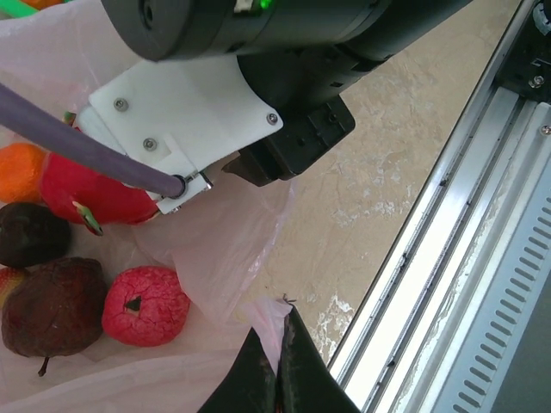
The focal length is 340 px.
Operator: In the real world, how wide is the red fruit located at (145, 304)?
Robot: 64mm
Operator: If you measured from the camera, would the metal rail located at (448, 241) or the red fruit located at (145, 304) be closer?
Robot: the red fruit
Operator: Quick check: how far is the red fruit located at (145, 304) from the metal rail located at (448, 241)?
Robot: 272mm
